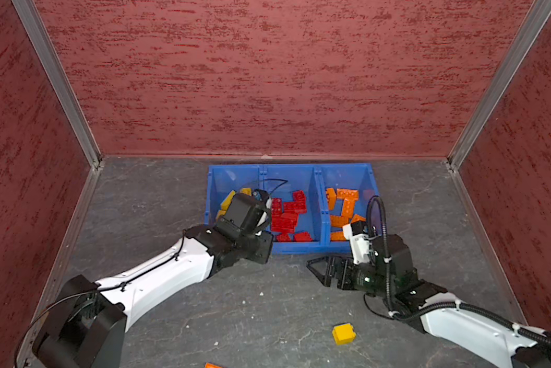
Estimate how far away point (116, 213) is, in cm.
110.9
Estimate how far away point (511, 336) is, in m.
0.49
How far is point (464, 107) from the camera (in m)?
1.12
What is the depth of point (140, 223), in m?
1.07
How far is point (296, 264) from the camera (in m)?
0.99
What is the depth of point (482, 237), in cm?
111.3
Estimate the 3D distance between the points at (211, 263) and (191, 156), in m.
0.73
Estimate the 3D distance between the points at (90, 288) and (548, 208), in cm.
97.6
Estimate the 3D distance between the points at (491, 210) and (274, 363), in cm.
76.4
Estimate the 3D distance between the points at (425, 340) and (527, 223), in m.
0.40
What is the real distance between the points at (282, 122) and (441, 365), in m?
0.75
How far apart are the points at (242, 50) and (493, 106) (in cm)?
72.6
